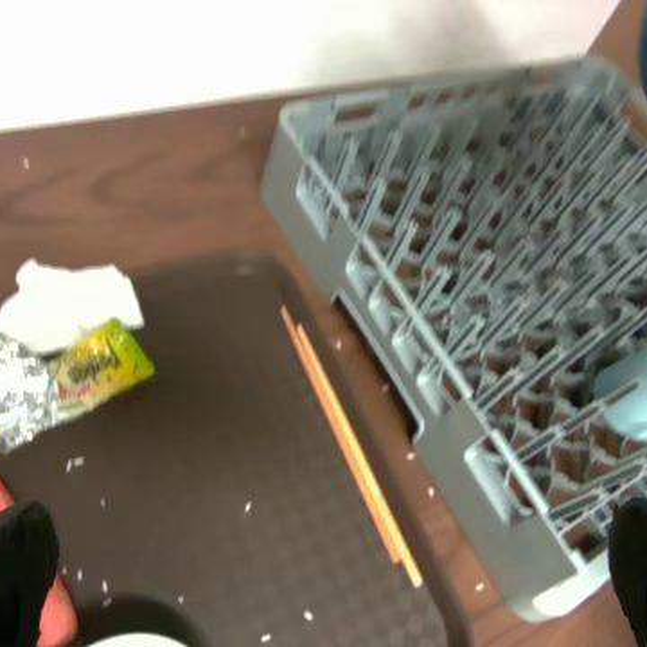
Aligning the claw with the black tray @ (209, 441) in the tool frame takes 100 millimeters left and 216 millimeters down.
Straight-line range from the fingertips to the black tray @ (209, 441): 387 millimeters.
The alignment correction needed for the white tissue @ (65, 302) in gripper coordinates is 216 millimeters left and 118 millimeters down.
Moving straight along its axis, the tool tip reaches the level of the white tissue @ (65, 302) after 356 millimeters.
